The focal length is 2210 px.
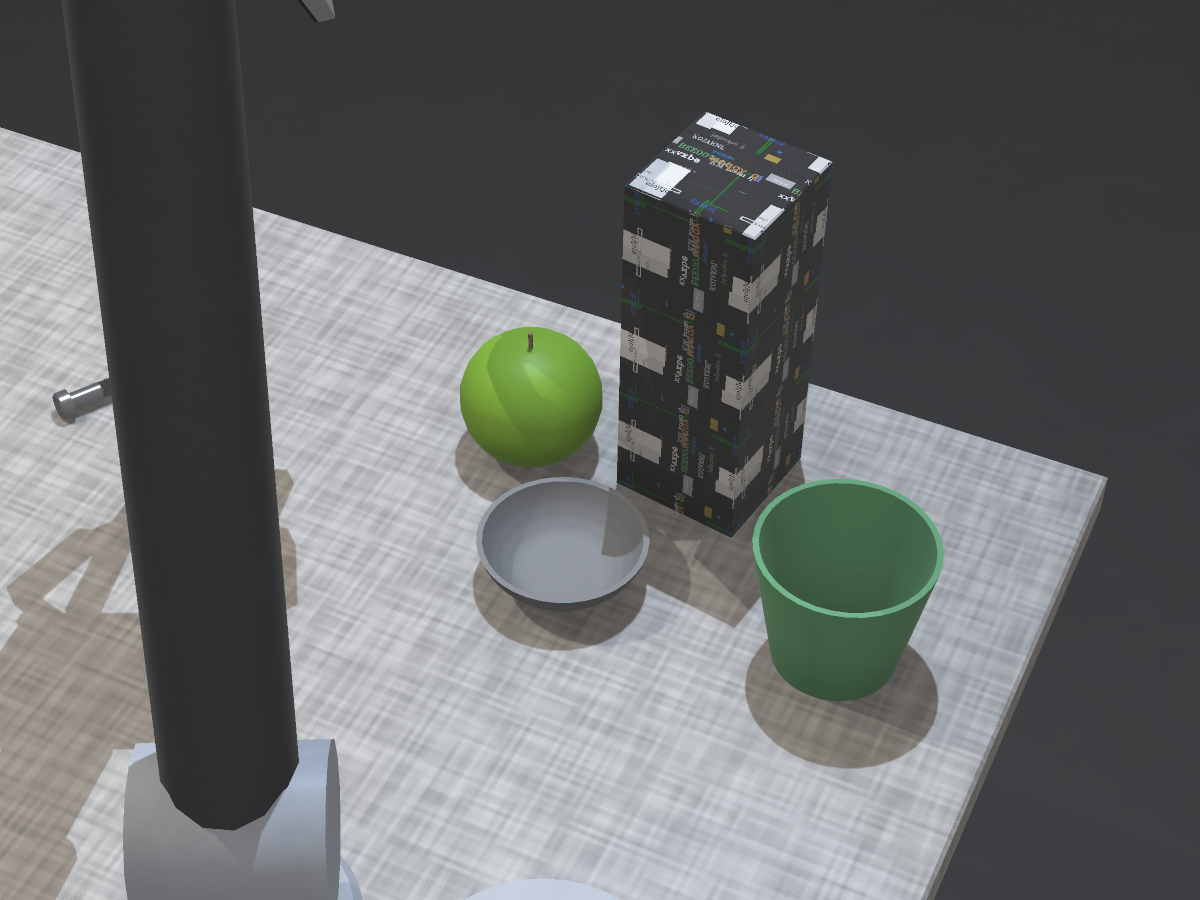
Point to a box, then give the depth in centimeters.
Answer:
(718,319), 105.8 centimeters

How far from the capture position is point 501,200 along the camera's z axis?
2.46 meters

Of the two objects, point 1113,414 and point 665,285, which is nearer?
point 665,285

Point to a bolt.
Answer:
[80, 398]

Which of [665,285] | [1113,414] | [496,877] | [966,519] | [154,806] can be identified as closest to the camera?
[154,806]

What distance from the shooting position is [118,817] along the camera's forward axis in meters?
1.02

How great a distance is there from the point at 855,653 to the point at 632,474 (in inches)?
7.28

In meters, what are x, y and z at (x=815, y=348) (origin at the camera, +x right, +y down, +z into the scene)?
(0.223, -0.105, 2.285)

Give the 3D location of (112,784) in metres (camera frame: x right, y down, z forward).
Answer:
(-0.228, 0.157, 1.033)

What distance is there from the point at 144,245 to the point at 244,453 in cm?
9.1

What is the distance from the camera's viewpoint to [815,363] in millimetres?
2269

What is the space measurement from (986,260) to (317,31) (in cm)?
87.5

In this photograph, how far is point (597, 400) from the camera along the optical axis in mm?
1163

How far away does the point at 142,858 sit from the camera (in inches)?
34.04

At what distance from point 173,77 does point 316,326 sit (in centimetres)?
56.4

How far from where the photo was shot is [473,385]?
3.783 feet

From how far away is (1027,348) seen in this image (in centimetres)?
229.0

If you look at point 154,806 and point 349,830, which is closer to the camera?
point 154,806

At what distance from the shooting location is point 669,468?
1.15 m
